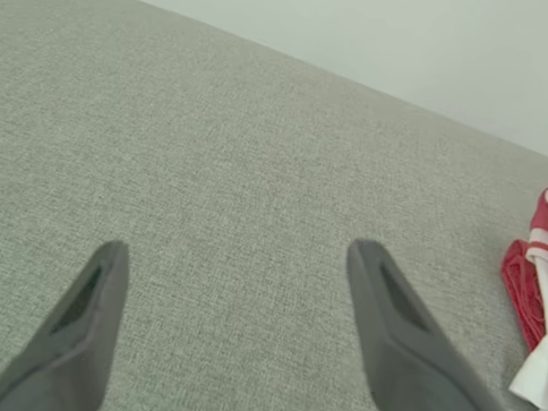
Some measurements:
Which object lies further away from the lens, pixel (527,32) or pixel (2,212)?
=> pixel (527,32)
For pixel (516,300) and pixel (400,337), how much farther from the camera is the first in meters?
=> 0.180m
Which lies at the greater depth: pixel (450,374) or pixel (243,377)?
=> pixel (243,377)
How far is pixel (414,368) from where the picture was taken in meters?
=> 0.077m
Q: distance between pixel (516,300) and pixel (414,368) in meters?
=> 0.207m
